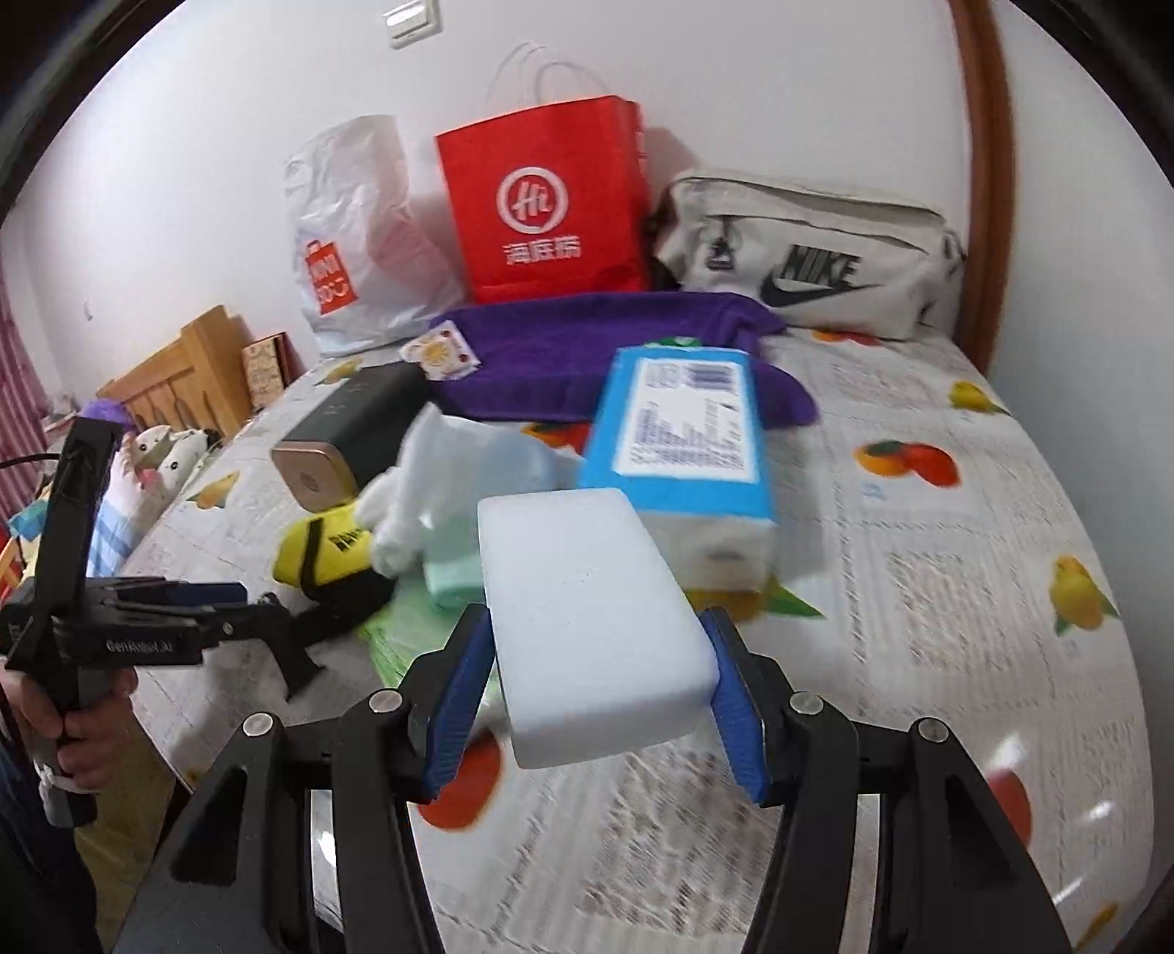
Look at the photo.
Prompt: If the white foam block @ x=605, y=654 stays put, which way does the grey Nike pouch @ x=870, y=263 go to reach it, right or left?
Response: left

Prompt: Tell me whether the white foam block @ x=605, y=654 has to head closer to the camera or farther from the camera to reach the grey Nike pouch @ x=870, y=263.
Response: farther

Prompt: I need to know whether the white foam block @ x=605, y=654 is too wide for fingers that open to 0.035 m. Is it?
Response: yes

Prompt: Should the white foam block @ x=605, y=654 go down or up in the frame in order to reach the grey Nike pouch @ x=870, y=263?
Response: up

